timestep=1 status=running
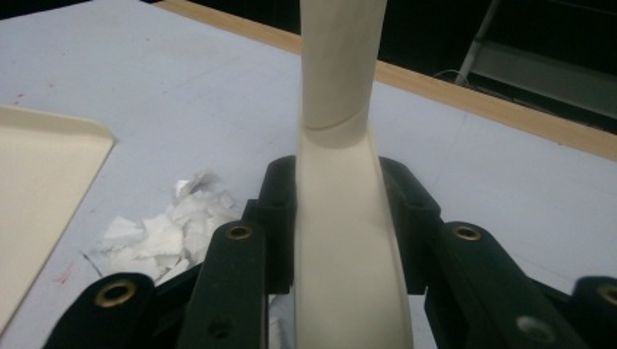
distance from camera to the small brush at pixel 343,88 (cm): 10
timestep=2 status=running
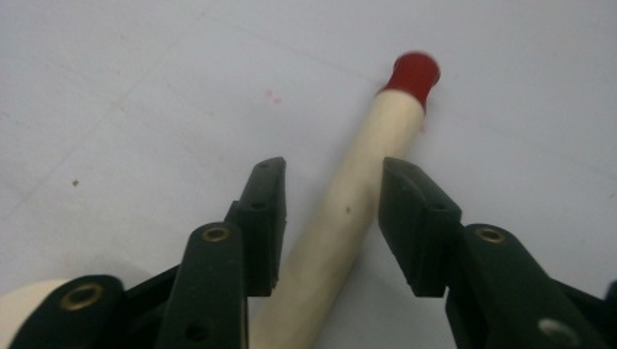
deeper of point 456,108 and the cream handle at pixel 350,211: point 456,108
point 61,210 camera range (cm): 13
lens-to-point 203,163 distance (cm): 14
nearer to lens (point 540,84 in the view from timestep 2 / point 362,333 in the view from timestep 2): point 362,333 in the view from timestep 2
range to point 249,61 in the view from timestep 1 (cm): 34
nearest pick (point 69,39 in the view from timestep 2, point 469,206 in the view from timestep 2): point 469,206 in the view from timestep 2
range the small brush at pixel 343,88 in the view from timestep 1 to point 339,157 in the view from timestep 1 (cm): 2
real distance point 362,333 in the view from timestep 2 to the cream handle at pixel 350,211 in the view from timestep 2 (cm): 4
